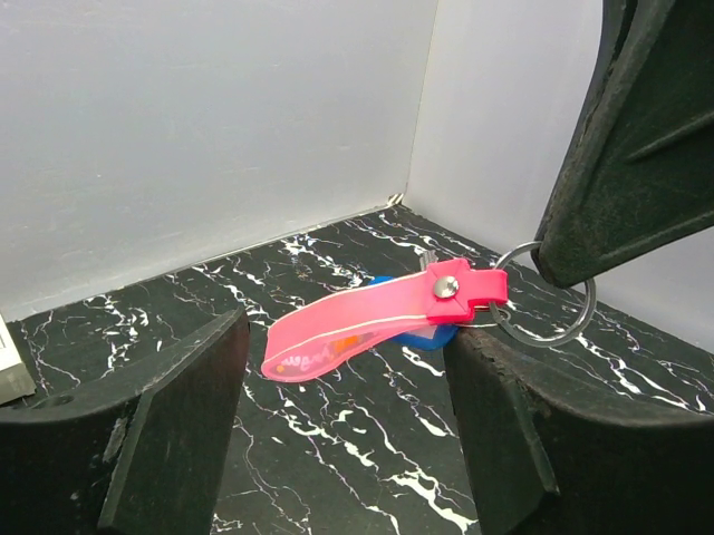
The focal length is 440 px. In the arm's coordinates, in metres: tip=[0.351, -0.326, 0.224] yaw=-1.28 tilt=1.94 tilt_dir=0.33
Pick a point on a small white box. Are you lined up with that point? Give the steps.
Small white box: at (20, 378)
Going straight down, the gripper lands at: (343, 326)
Gap right in the picture ≈ -0.258 m
Gap up in the picture ≈ 0.148 m (measured in the arm's xy plane; from this camera angle, the point appears below the landing spot)
Picture right, in the arm's axes = (cos(yaw), sin(yaw)) = (cos(-1.28), sin(-1.28)) = (0.287, -0.958)
Picture up, in the arm's axes = (-sin(yaw), cos(yaw)) = (0.958, 0.287)
Move = gap right · picture right + gap up · picture up = -0.258 · (0.287, -0.958) + 0.148 · (0.958, 0.287) = (0.068, 0.290) m
New position = tip + move = (0.351, -0.326) + (0.068, 0.290) = (0.419, -0.036) m
Length of the move = √(0.068² + 0.290²) = 0.298 m
Lined up (within 0.02 m)? 0.298 ≥ 0.02, so no
